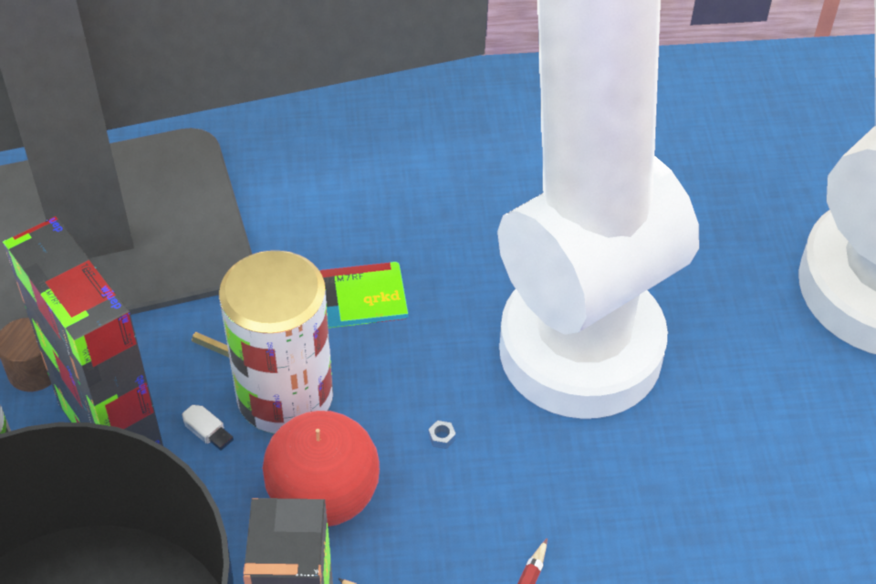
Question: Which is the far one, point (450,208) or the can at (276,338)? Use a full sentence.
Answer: Between point (450,208) and the can at (276,338), the one lying at greater depth is point (450,208).

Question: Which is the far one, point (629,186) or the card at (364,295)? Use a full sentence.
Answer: Between point (629,186) and the card at (364,295), the one lying at greater depth is the card at (364,295).

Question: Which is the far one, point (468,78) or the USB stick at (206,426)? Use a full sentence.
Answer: Between point (468,78) and the USB stick at (206,426), the one lying at greater depth is point (468,78).

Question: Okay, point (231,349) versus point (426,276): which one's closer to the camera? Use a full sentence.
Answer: The nearer to the camera, of point (231,349) and point (426,276), is point (231,349).

